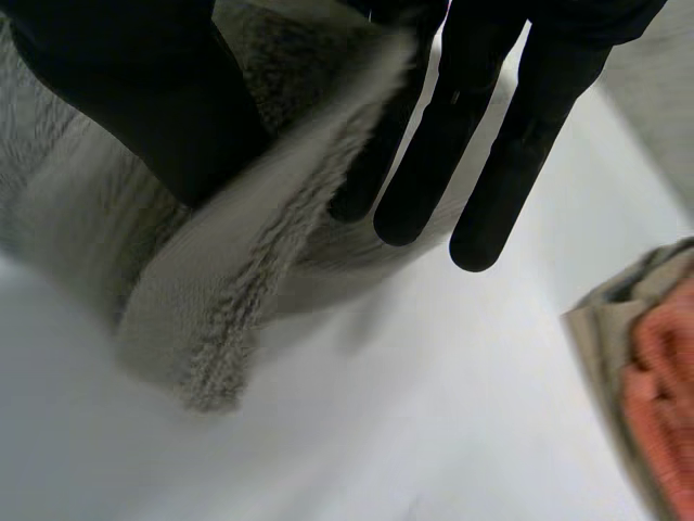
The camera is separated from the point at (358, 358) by 18.4 centimeters.
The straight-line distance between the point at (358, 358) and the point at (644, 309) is 18.2 centimeters.
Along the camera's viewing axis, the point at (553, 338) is 26.8 centimeters out.
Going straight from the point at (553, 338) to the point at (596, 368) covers 3.3 centimeters.
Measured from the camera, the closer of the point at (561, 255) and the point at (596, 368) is the point at (596, 368).
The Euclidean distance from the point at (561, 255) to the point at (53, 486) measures 32.1 centimeters.
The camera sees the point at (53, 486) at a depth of 11.4 centimeters.
